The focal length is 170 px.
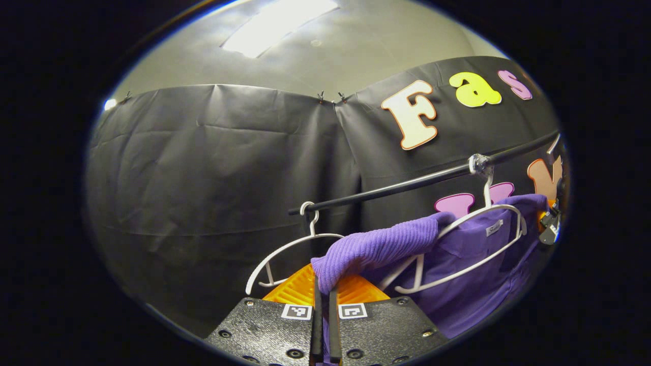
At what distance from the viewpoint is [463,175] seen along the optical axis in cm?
17.3

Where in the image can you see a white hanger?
(483,262)

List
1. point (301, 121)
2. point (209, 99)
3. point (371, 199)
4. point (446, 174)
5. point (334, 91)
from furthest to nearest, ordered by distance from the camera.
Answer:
1. point (334, 91)
2. point (301, 121)
3. point (209, 99)
4. point (371, 199)
5. point (446, 174)

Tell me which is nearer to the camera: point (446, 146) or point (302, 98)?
point (446, 146)

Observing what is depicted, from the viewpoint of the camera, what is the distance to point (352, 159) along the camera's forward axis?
73.6 centimetres

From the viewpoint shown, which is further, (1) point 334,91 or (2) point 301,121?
(1) point 334,91

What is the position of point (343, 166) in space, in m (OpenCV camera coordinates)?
(0.078, -0.094, 0.684)

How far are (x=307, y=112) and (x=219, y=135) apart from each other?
432 mm

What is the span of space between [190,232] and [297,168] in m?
0.410

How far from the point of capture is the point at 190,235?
0.943ft

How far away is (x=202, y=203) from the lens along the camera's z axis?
333 mm

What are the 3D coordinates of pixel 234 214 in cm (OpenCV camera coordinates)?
(-23.9, 8.4, 37.9)

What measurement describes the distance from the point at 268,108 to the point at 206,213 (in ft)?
1.647

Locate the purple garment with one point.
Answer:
(376, 249)

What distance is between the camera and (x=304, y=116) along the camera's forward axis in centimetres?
66.7

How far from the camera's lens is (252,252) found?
374 mm

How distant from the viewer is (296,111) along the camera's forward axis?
65.3cm

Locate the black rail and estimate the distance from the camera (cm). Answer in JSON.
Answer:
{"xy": [407, 185], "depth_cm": 22.5}

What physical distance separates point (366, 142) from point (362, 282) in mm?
707

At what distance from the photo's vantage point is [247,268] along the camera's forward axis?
353 millimetres
